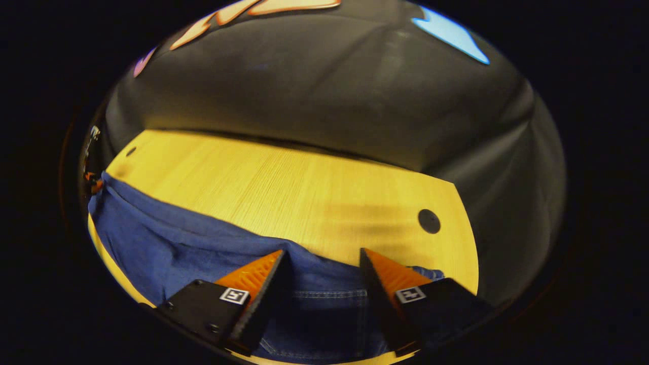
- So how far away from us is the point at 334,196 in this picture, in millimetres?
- Approx. 229 millimetres
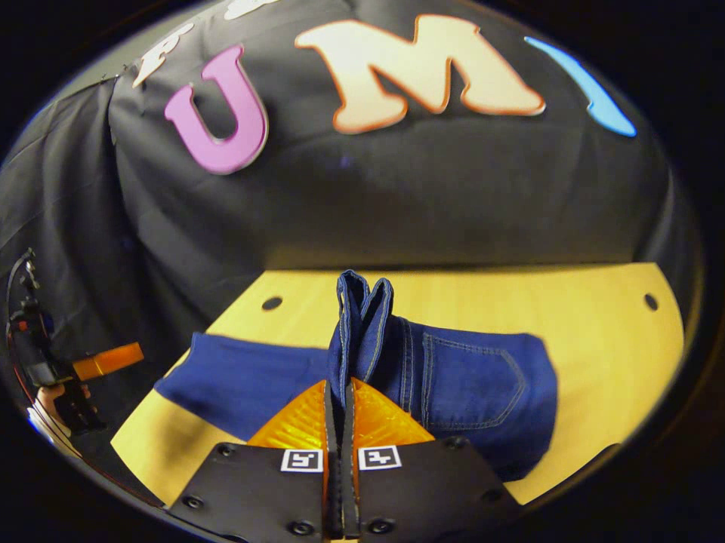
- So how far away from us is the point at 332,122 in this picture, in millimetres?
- Approx. 327 millimetres
